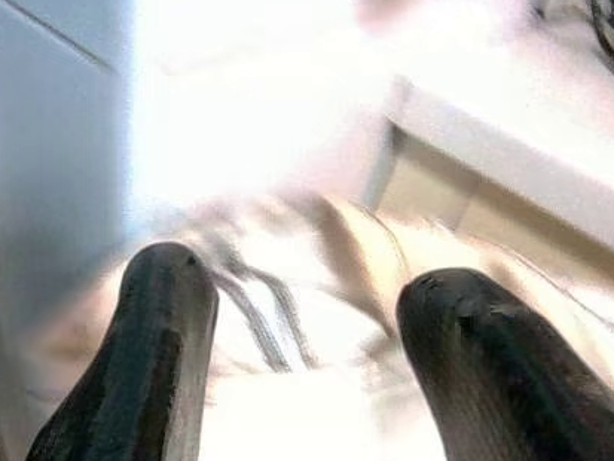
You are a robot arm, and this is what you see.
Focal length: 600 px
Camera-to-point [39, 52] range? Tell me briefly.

About 26 centimetres.

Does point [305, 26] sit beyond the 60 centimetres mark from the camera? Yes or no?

no

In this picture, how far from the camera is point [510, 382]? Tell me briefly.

Maybe 7 centimetres.

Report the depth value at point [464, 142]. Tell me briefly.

Its depth is about 39 centimetres.

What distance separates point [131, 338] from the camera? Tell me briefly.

7 centimetres or so.

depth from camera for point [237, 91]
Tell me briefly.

About 24 centimetres from the camera.

